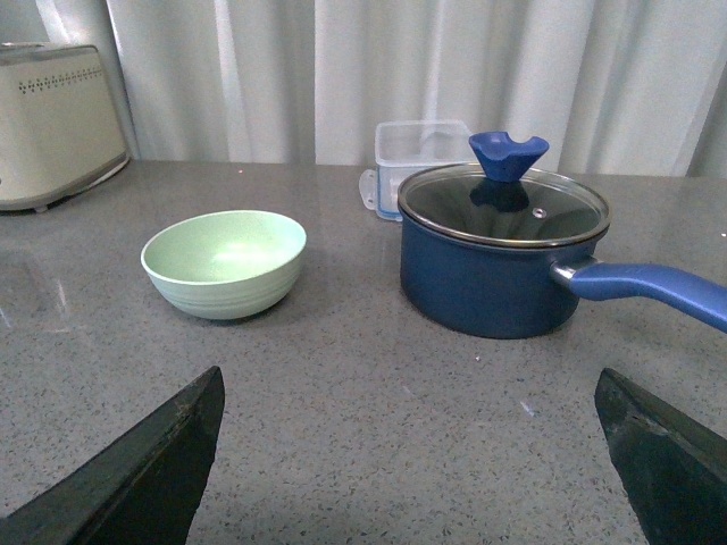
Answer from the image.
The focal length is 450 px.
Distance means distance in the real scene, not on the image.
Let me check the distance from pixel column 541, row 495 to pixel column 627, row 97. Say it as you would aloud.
sixty-five centimetres

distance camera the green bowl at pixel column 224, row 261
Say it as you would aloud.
forty-four centimetres

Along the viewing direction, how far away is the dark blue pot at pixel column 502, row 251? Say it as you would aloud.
thirty-one centimetres

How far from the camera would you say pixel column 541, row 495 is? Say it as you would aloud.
twenty-four centimetres

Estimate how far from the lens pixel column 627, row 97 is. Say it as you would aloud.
sixty-seven centimetres

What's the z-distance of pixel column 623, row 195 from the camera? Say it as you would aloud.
sixty-four centimetres

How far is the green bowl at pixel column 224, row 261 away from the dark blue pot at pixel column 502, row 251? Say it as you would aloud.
twenty-six centimetres

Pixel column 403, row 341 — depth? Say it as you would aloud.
thirty-six centimetres

